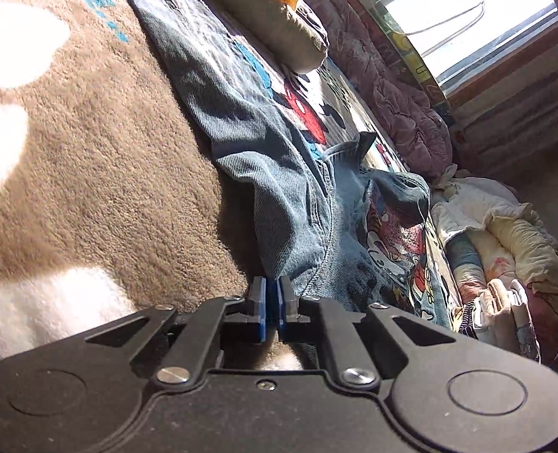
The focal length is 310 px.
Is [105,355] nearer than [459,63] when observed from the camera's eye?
Yes

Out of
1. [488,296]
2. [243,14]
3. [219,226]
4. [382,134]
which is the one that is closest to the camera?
[219,226]

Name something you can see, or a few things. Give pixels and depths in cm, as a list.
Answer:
- rumpled purple quilt (396,96): 147.3 cm
- denim jacket (286,176): 20.0 cm
- rolled beige garment (278,30): 40.6 cm

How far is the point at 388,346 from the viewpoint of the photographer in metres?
0.077

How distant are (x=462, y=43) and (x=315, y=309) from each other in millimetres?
2089

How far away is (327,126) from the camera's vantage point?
43.9 cm

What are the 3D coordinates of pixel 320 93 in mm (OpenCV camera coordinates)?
(78, -245, 542)

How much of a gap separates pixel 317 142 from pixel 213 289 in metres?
0.269

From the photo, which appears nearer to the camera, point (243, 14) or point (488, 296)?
point (243, 14)

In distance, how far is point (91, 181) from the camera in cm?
10.4

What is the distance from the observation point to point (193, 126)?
0.570 ft

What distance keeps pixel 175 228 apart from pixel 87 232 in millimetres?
42

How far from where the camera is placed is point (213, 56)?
0.764ft

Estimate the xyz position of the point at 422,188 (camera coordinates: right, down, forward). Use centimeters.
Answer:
(22.1, -5.7, 44.5)

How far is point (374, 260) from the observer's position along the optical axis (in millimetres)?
305

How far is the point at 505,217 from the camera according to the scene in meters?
0.948

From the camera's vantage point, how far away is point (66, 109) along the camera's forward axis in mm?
102

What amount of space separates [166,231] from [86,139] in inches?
2.08
